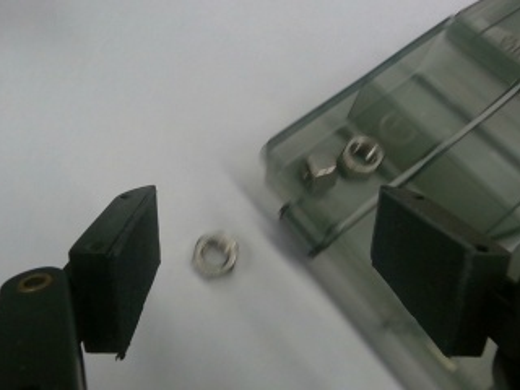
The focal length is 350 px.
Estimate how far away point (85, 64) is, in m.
0.23
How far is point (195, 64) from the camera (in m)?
0.23
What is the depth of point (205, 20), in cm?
23.9
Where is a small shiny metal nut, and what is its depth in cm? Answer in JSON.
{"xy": [361, 156], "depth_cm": 19.1}
